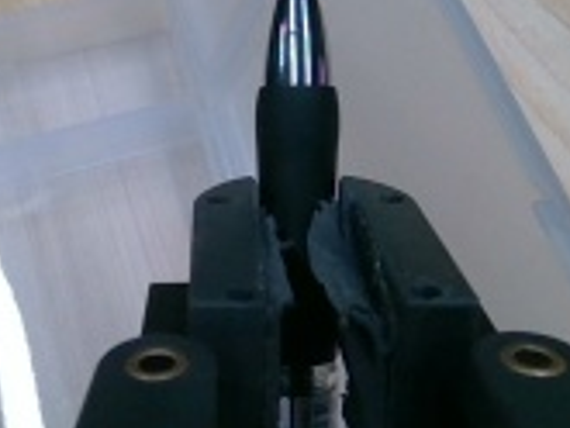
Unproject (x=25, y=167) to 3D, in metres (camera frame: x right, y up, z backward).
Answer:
(-0.070, 0.013, -0.198)

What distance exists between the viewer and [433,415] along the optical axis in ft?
0.251

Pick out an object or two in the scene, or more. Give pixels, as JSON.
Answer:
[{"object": "open clear plastic case", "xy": [22, 201]}]

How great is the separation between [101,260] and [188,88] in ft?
0.181

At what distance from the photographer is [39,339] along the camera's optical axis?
0.583ft

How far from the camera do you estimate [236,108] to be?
0.671 ft

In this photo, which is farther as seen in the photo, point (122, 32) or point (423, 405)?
point (122, 32)

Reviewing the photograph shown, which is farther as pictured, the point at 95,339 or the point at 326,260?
the point at 95,339

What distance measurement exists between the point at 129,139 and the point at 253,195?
11.1cm

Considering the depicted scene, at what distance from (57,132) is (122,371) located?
138 mm

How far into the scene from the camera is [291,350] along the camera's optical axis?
92 millimetres

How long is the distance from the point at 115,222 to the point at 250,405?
0.405 feet

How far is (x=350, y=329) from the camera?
84 mm

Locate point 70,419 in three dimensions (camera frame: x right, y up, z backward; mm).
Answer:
(-49, -47, -169)

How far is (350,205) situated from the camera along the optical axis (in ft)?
0.316

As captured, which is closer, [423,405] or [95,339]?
[423,405]

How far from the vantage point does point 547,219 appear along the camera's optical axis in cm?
19.3

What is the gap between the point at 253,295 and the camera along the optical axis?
0.076 metres
